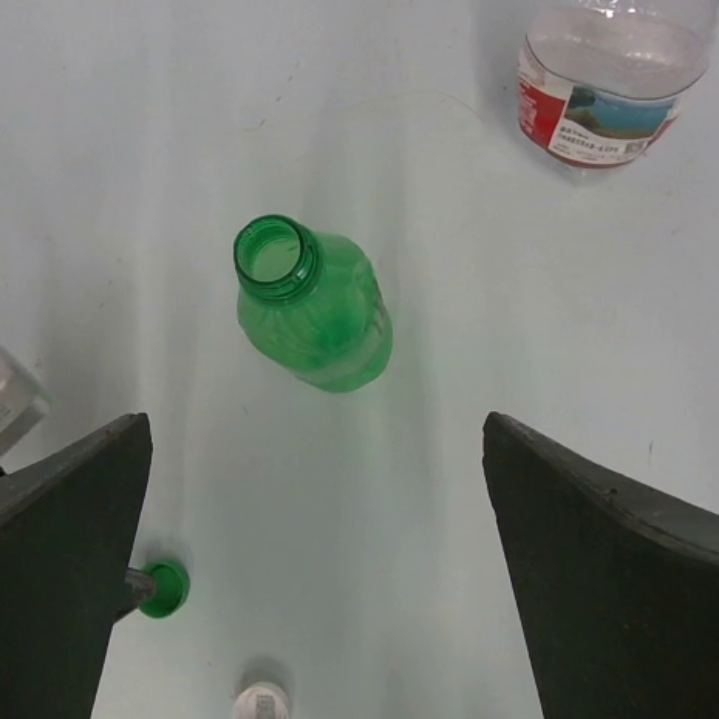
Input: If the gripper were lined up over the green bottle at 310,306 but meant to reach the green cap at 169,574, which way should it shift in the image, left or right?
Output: left
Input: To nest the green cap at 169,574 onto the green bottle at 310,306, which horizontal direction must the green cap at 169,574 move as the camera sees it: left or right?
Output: right
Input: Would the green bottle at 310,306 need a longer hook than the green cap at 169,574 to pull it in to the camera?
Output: no
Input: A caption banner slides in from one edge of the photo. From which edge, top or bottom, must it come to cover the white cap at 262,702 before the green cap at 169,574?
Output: bottom
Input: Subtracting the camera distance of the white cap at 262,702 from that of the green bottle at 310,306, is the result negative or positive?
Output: negative
